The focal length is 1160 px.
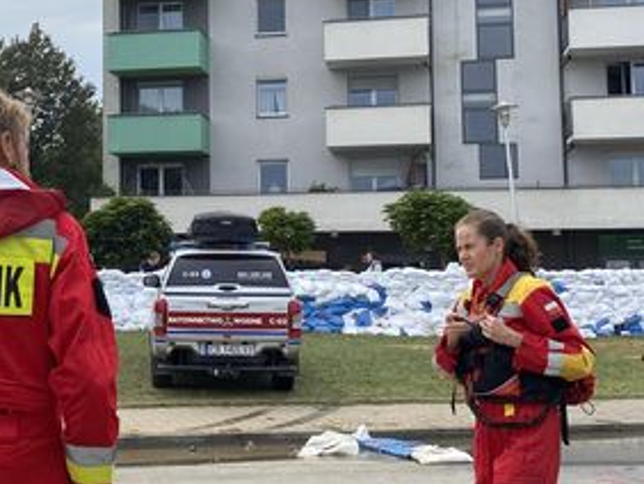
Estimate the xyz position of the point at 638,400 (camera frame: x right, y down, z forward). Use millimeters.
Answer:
(3777, 1904, 14763)

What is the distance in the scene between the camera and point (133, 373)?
16.1 m

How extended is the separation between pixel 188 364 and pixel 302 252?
20874mm

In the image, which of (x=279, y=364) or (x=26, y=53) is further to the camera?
(x=26, y=53)

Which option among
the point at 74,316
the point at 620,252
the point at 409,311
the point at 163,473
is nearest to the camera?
the point at 74,316

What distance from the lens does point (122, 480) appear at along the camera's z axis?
933 cm

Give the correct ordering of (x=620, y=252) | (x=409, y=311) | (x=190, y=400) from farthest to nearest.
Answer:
(x=620, y=252), (x=409, y=311), (x=190, y=400)

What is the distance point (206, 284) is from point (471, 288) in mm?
9863

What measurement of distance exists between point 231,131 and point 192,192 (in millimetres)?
2600

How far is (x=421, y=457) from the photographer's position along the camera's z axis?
10.5 metres

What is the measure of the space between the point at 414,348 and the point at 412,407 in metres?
5.58

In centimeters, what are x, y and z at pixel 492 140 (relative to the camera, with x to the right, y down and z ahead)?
(554, -338, 3913)

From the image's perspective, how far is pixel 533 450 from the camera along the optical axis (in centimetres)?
451

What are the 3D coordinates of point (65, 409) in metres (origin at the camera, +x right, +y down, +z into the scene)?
(-0.61, 0.40, 2.74)

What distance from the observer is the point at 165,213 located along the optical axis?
3704 cm

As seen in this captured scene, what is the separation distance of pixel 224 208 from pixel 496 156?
30.8 ft

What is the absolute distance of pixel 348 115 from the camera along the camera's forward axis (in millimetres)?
38262

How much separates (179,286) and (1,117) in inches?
459

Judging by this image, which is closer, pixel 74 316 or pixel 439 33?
pixel 74 316

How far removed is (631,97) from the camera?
1471 inches

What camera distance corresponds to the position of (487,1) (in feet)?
130

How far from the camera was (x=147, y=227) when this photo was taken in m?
32.8

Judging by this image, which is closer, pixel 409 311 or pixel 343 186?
pixel 409 311
